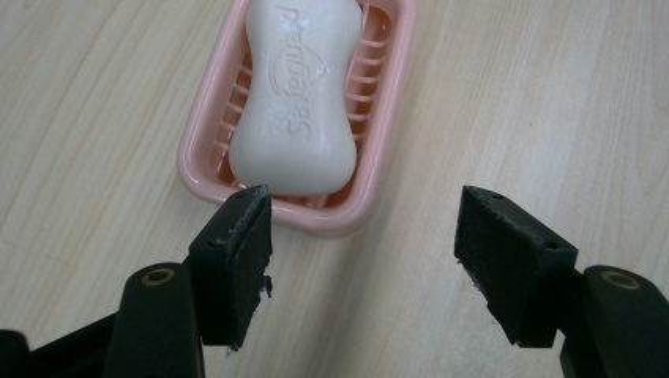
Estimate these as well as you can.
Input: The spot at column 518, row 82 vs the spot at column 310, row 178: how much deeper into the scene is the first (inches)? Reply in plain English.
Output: 1.8 inches farther.
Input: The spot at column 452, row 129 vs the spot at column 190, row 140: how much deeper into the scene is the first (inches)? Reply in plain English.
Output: 1.1 inches farther.
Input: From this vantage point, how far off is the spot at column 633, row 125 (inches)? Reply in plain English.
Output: It's about 6.7 inches away.
